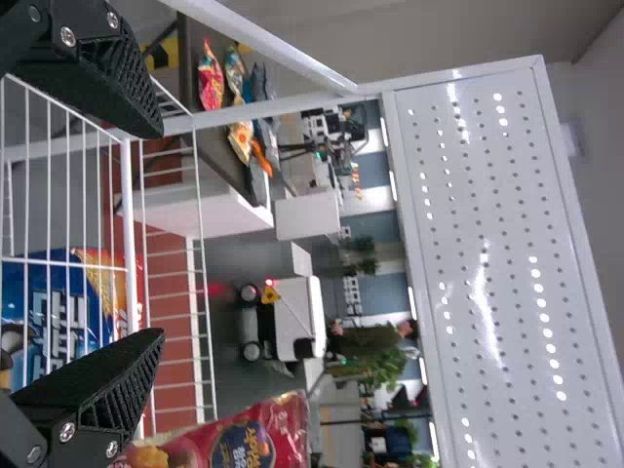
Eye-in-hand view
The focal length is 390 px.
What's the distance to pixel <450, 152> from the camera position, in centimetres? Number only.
44.5
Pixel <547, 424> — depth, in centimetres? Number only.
38.7
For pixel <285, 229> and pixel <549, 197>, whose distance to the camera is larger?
pixel <285, 229>
